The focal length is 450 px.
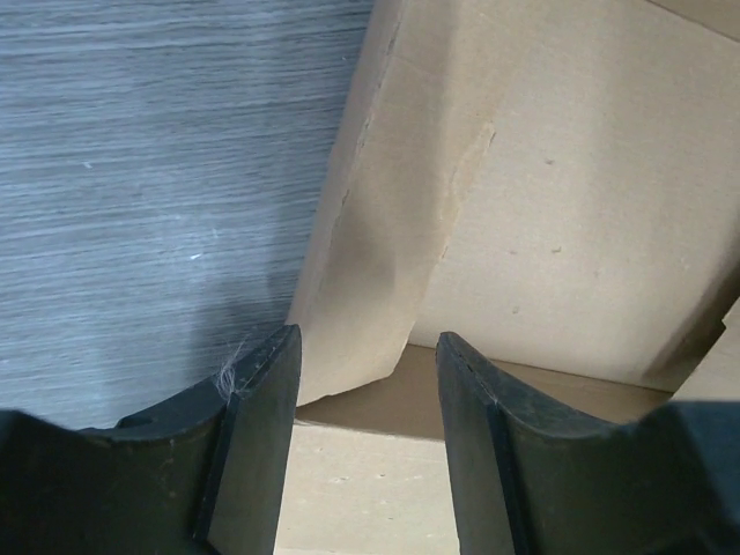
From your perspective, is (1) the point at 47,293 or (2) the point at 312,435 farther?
(1) the point at 47,293

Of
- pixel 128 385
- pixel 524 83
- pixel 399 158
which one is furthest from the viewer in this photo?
pixel 128 385

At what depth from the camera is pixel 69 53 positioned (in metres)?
0.163

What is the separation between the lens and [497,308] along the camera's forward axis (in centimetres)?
23.6

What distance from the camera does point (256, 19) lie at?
164 millimetres

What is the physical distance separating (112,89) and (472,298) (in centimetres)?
18.2

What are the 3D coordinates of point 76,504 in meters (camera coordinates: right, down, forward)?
(-0.028, 0.022, 0.043)

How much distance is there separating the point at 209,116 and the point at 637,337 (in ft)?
0.821

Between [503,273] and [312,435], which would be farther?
[503,273]

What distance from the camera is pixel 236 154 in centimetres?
18.6

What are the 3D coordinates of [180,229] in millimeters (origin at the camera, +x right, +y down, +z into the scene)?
(-83, -22, 199)

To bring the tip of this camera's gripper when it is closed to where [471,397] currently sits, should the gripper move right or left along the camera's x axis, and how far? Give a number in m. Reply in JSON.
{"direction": "right", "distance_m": 0.023}

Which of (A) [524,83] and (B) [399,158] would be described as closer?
(B) [399,158]

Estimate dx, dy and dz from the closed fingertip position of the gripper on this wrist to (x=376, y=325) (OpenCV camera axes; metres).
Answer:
(0.004, 0.001, 0.031)

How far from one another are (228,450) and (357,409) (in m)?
0.120

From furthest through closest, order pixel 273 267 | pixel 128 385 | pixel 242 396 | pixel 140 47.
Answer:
pixel 128 385 > pixel 273 267 > pixel 140 47 > pixel 242 396

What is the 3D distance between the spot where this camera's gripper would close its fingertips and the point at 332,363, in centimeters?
3.5

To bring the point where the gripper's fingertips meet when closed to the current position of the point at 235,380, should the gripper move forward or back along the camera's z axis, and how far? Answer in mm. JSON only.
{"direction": "back", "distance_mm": 53}

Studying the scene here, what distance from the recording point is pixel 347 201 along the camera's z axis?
14.0 centimetres

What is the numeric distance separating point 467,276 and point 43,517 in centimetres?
20.3

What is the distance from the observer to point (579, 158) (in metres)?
0.203

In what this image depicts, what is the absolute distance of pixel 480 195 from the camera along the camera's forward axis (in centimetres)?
20.6

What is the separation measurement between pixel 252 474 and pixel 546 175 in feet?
0.578

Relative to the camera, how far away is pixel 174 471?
56mm

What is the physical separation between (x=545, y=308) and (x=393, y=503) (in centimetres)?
12.5

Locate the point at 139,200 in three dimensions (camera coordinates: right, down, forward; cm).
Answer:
(-9.8, -3.3, 19.0)

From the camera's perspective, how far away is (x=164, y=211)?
7.63 inches
